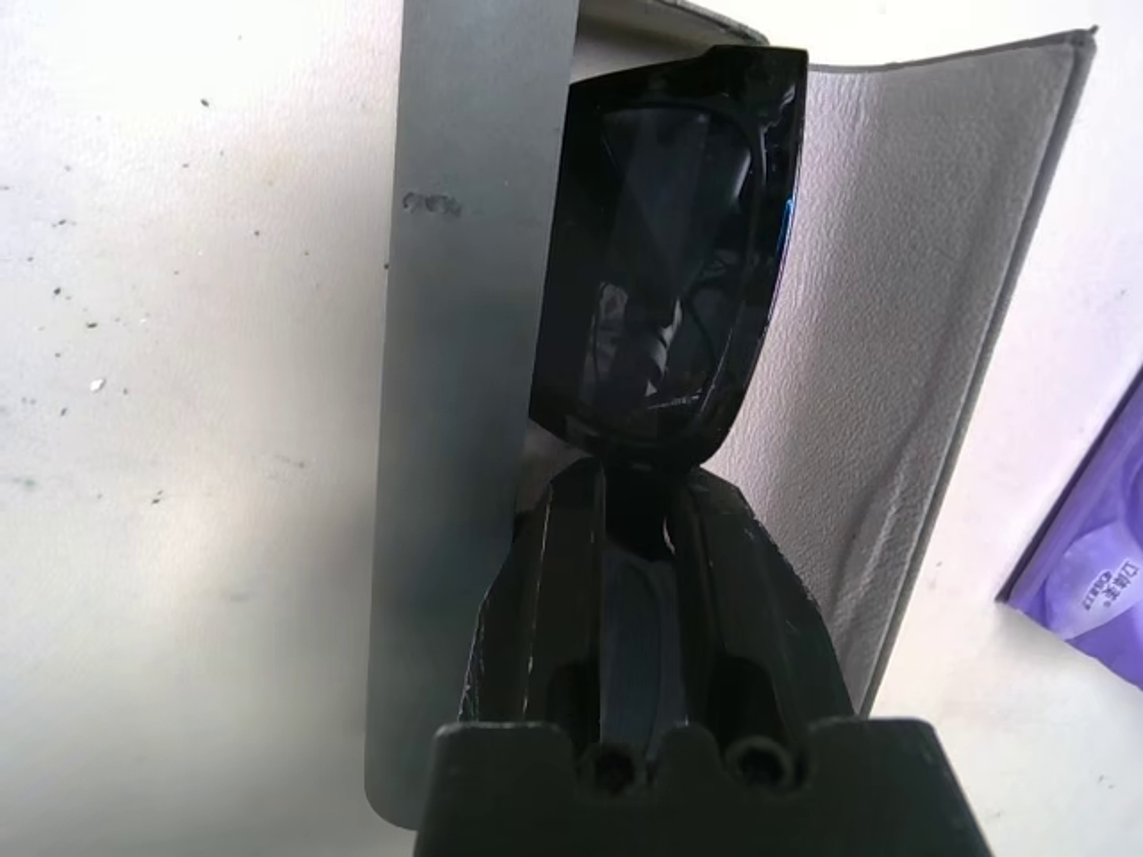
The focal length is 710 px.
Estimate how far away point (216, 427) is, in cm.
11.8
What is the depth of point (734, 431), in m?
0.157
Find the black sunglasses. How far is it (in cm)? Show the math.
Position in the image: (670, 268)
Endpoints: (642, 461), (693, 57)
Span in pixels = sqrt((693 - 642)^2 + (461 - 57)^2) = 407 px
Real span ≈ 6.3 cm
Depth = focal length * real span / span in pixels = 710 * 6.3 / 407 = 11.0 cm
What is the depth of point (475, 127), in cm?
9.4
